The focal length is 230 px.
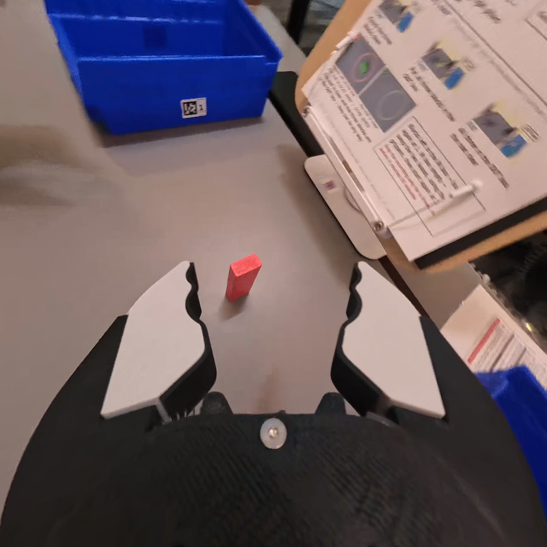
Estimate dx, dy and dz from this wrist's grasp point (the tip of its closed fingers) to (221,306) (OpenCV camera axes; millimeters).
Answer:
(-67, 50, 149)

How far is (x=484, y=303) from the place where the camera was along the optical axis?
397mm

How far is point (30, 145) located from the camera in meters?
0.32

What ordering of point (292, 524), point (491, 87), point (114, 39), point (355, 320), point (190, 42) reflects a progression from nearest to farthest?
point (292, 524), point (355, 320), point (491, 87), point (114, 39), point (190, 42)

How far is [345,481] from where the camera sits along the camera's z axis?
4.3cm

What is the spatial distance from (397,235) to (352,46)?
0.24 metres

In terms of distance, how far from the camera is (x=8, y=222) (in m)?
0.27

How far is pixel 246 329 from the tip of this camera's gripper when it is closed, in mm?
169

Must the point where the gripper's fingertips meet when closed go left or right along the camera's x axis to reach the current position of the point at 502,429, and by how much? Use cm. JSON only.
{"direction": "right", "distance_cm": 5.4}

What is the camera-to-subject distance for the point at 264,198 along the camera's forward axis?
0.38 m

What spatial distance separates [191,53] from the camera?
46.1 cm

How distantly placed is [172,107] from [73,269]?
27.7cm

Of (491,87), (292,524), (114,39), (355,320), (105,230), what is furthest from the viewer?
(114,39)

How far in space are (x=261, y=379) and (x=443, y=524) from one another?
0.827ft

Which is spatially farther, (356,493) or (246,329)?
(246,329)

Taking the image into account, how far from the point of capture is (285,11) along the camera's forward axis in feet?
7.31

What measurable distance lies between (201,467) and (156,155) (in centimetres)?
42.0

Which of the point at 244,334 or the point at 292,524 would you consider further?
the point at 244,334

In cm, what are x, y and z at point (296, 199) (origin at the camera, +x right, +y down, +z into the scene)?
(3.9, -12.6, 39.1)

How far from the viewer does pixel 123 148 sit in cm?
34.9

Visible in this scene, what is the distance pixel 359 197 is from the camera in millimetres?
275

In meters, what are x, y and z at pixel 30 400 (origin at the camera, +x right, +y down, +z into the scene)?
(-0.232, 0.121, 0.219)

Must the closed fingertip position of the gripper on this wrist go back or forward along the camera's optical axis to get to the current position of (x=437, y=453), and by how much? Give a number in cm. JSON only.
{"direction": "back", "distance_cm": 9.5}

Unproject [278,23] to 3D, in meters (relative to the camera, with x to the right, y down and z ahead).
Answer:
(0.014, -0.662, 0.607)

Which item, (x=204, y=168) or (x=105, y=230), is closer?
(x=105, y=230)

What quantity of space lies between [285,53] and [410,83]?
466 millimetres

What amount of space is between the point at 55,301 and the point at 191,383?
0.938 feet
